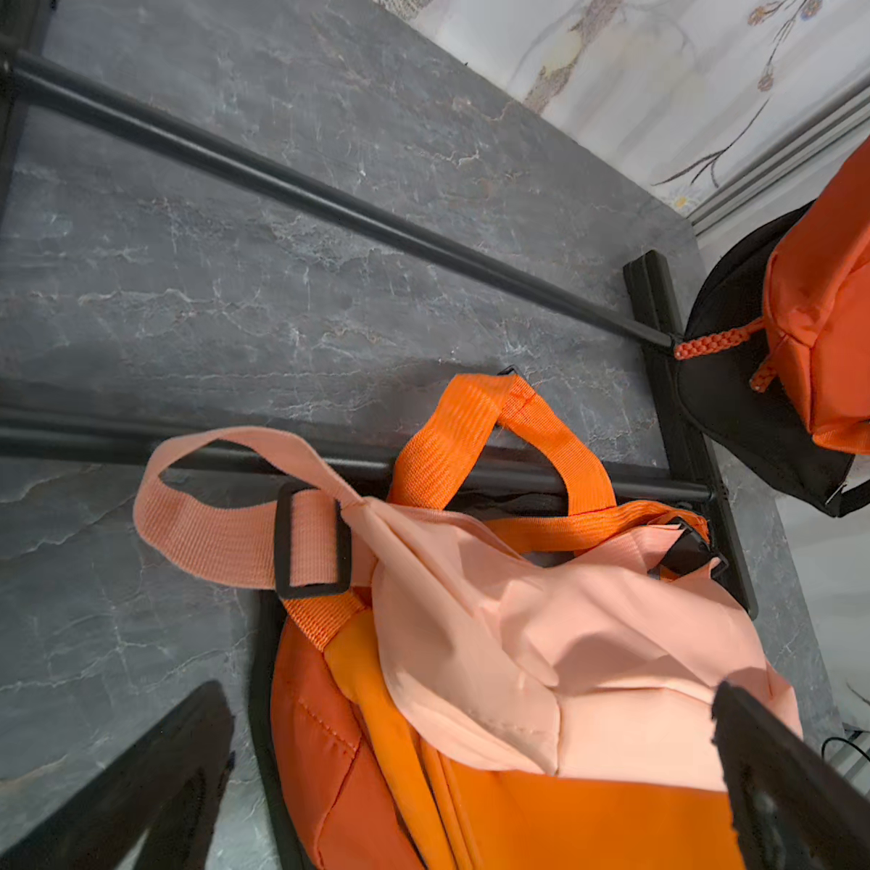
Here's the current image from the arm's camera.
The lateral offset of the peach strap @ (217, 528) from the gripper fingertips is 10 cm to the left.
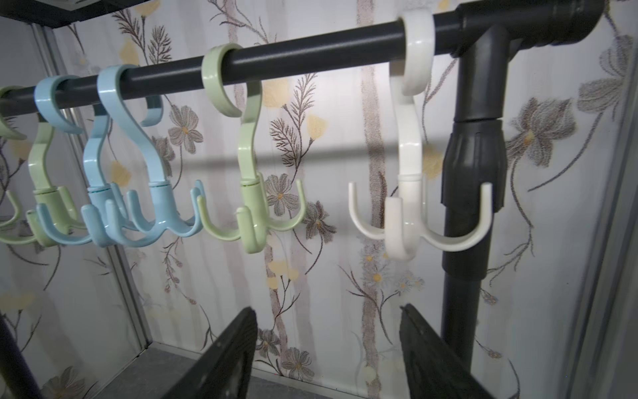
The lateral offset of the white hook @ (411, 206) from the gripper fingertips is 5 cm to the right.
